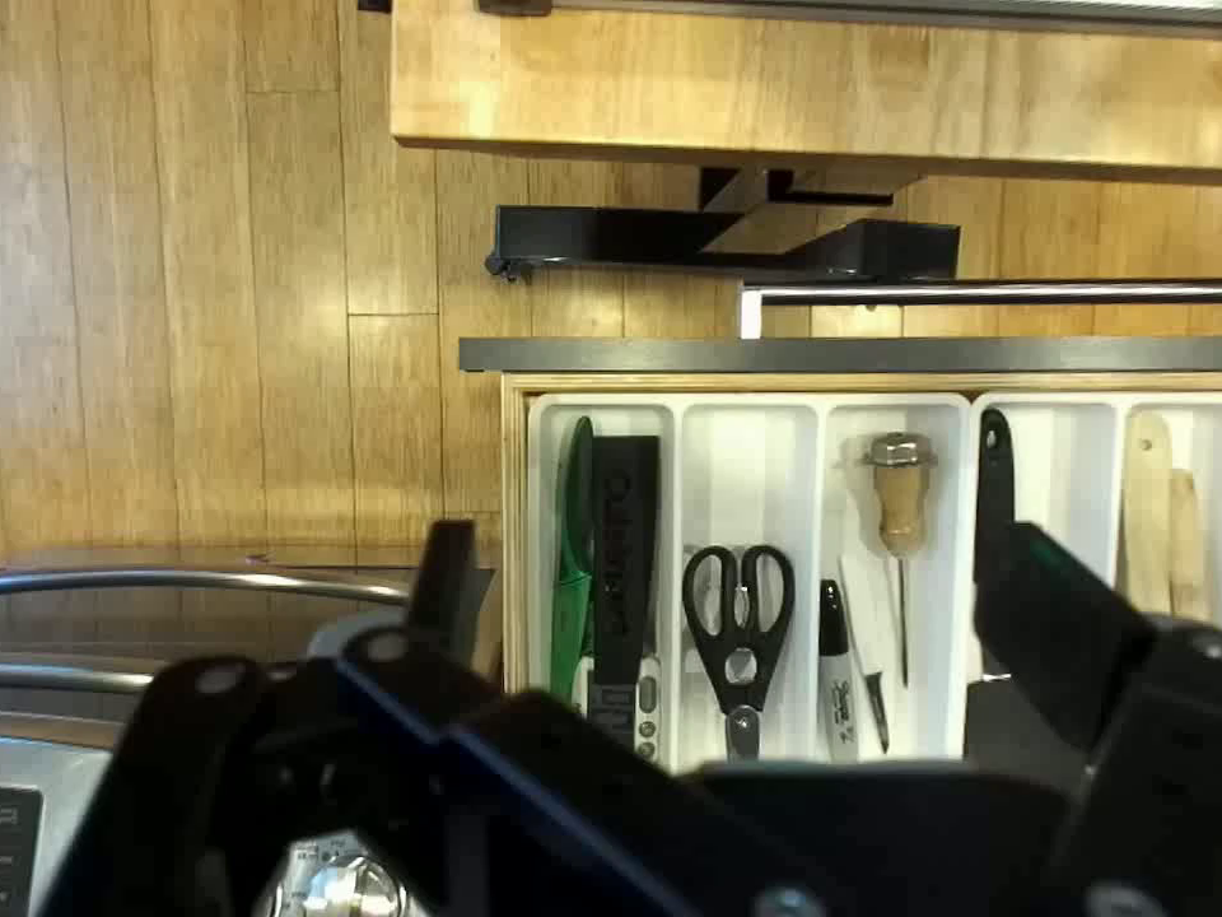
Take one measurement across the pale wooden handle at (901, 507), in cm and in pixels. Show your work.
True size ~ 6.3 cm
Opposite edges: (901, 466), (901, 557)
Size in the image = 557 - 466 = 91 px
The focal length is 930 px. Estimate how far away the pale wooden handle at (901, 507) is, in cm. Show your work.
Distance = focal length * true size / size in the image = 930 * 6.3 / 91 = 64.4 cm
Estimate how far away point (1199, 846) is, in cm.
7.7
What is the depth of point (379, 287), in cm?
144.2
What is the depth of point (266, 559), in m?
1.467
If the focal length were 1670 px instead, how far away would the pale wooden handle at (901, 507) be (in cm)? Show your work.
Distance = focal length * true size / size in the image = 1670 * 6.3 / 91 = 115.6 cm
